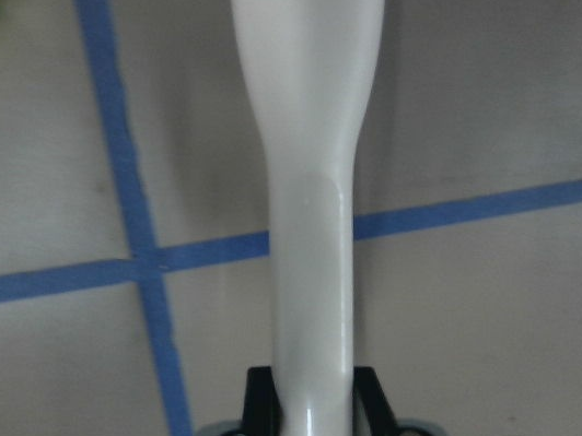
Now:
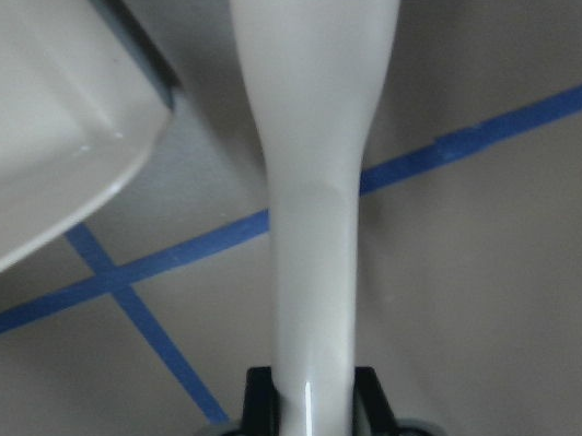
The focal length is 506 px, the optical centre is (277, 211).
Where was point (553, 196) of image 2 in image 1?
out of view
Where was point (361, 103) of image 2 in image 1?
moved
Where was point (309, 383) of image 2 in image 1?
moved
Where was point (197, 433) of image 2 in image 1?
on the gripper
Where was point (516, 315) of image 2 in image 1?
out of view
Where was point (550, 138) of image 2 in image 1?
out of view
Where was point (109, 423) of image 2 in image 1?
out of view
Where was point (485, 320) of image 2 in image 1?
out of view
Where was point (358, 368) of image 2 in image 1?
on the gripper
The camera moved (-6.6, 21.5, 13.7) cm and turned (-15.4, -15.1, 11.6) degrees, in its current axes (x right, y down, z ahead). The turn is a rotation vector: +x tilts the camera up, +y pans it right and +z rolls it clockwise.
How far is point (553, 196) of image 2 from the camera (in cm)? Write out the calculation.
Same point in image 1: out of view, so can't triangulate
Depth by eye ~ 19.5 cm
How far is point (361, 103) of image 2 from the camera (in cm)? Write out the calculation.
Same point in image 1: it moved, so can't triangulate
Depth by eye ~ 12.3 cm
